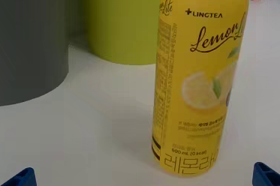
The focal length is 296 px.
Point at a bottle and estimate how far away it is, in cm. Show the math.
Location: (197, 59)
Edge pixels: (158, 36), (240, 48)
Apparent size = sqrt((240 - 158)^2 + (48 - 36)^2) = 83 px
Physical size: about 6.0 cm
Distance from the camera = focal length * physical size / apparent size = 296 * 6.0 / 83 = 21.4 cm
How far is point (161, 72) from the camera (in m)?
0.227
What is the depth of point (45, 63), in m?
0.353
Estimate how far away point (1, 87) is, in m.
0.335
